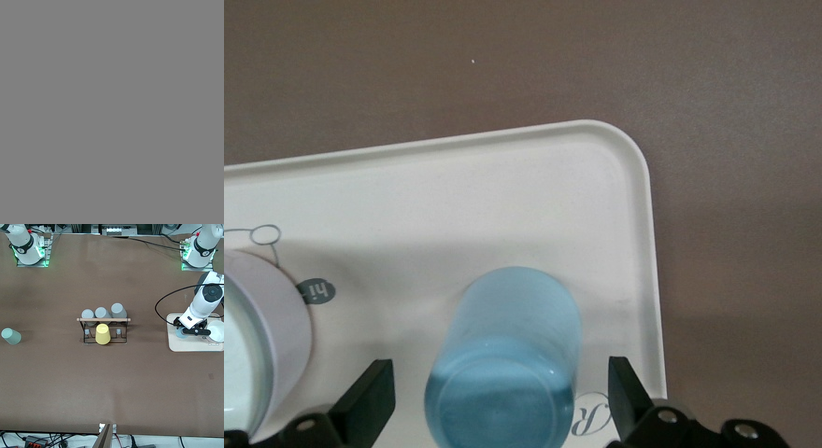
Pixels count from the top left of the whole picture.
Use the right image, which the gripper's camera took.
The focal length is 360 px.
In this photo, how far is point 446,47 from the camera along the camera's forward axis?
20.1cm

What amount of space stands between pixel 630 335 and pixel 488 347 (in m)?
0.111

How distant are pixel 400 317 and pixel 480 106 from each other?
0.430 ft

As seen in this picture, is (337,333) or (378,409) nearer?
(378,409)

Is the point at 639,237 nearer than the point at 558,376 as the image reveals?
No

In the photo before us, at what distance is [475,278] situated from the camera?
0.691 feet

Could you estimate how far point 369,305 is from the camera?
0.705 ft

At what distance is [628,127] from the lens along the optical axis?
20.0cm

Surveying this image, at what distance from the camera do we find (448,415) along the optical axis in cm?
12.7

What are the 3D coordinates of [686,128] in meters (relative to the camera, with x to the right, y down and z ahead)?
(0.088, -0.055, 0.199)

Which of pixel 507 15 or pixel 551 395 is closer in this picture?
pixel 551 395

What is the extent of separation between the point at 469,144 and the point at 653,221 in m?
0.112

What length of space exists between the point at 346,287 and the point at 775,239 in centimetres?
24.9

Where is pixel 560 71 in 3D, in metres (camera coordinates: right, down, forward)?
(0.019, -0.087, 0.199)

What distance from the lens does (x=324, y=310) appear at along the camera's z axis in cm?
21.6

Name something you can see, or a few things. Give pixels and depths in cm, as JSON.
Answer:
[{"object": "blue cup", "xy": [504, 360], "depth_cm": 12.5}]

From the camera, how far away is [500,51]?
200mm

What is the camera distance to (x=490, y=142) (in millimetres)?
203
